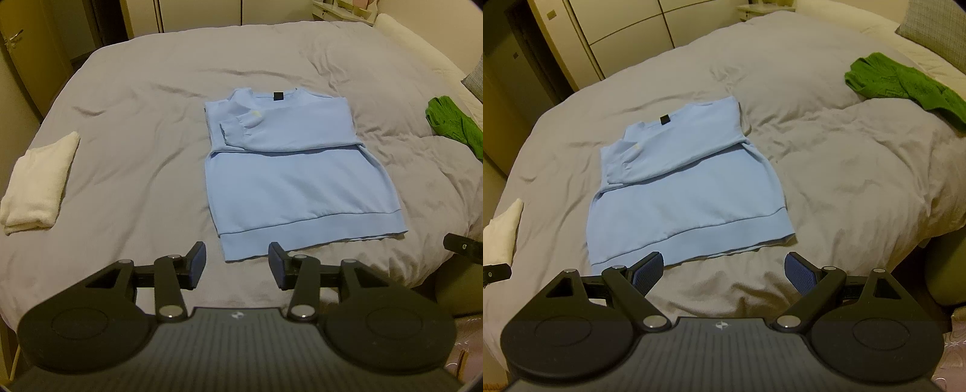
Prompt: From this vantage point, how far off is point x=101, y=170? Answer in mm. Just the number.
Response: 506

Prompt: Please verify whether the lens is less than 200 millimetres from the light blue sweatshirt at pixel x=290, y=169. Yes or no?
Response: No.

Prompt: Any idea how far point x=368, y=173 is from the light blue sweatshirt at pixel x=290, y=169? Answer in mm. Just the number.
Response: 207

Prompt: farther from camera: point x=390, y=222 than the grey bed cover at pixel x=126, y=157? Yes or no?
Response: No.

